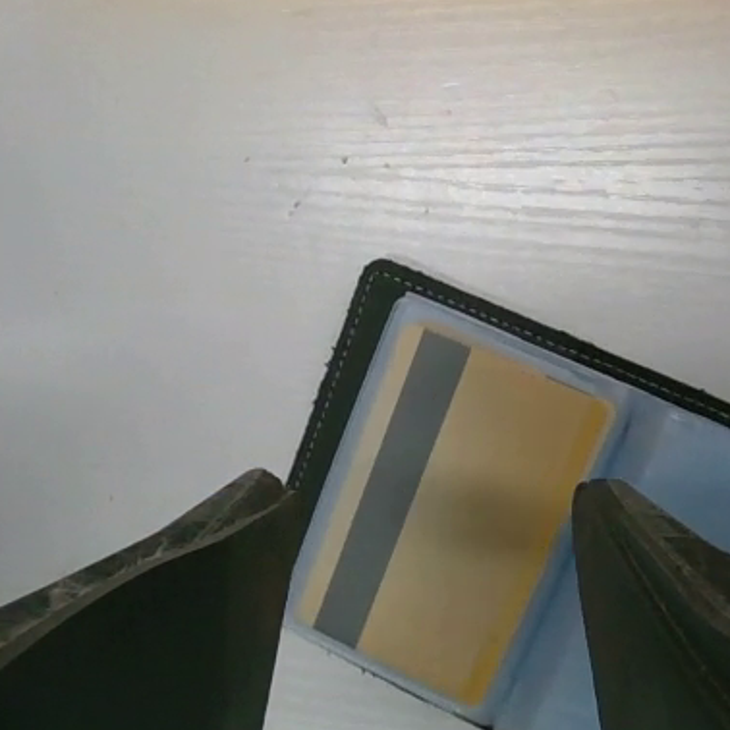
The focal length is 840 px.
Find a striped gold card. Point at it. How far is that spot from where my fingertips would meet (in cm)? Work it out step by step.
Where the fingertips would meet: pixel (431, 499), depth ≈ 14.9 cm
Striped gold card: pixel (483, 433), depth ≈ 20.5 cm
Ahead = object depth - fingertip depth = 20.5 - 14.9 = 5.6 cm
Right of the fingertips ≈ 1.2 cm
Down from the fingertips ≈ -0.9 cm
Distance = √(ahead² + right² + down²) = √(5.6² + 1.2² + (-0.9)²) = 5.8 cm
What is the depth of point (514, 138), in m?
0.206
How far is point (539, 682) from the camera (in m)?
0.209
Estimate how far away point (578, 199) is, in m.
0.204
